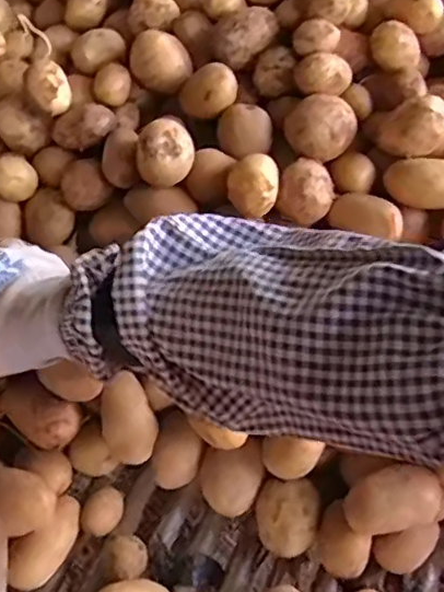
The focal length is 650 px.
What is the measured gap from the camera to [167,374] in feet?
1.256

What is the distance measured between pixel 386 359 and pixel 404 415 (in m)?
0.025

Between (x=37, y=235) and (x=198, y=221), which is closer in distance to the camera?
(x=198, y=221)

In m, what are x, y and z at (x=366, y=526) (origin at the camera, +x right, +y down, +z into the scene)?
(0.098, 0.155, 0.460)

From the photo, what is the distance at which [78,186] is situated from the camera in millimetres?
537

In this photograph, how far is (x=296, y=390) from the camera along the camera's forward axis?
31.0cm

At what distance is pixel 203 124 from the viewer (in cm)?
57.3

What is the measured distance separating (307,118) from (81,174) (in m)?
0.194

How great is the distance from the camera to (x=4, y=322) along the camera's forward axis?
418 millimetres

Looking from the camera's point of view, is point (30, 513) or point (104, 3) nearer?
point (30, 513)

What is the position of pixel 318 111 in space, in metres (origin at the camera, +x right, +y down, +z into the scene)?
(0.078, -0.150, 0.510)

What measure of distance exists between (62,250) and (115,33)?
0.211 m

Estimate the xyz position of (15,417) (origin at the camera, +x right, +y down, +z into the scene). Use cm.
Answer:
(-15.6, 9.0, 49.8)

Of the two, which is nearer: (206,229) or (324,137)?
(206,229)

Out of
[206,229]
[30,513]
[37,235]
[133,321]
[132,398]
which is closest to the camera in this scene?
[133,321]

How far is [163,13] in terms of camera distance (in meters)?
0.585

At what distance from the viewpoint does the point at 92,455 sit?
517mm

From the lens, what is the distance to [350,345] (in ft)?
1.004

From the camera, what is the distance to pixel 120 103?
0.566 metres

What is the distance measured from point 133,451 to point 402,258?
0.914ft

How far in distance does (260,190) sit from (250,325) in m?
0.183

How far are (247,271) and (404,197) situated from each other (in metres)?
0.226

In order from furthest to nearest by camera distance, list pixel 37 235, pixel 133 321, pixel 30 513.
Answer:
pixel 37 235
pixel 30 513
pixel 133 321
